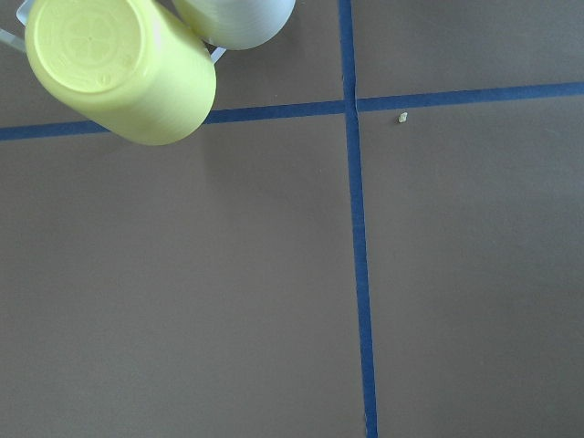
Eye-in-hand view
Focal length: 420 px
real distance point (324, 419) to point (422, 364) (mm) = 92
measured distance point (214, 410) to point (299, 31) (mm) = 308
Distance (point (299, 155), point (314, 65)) (mm) = 69
point (299, 155) distance from lens (mm) = 329
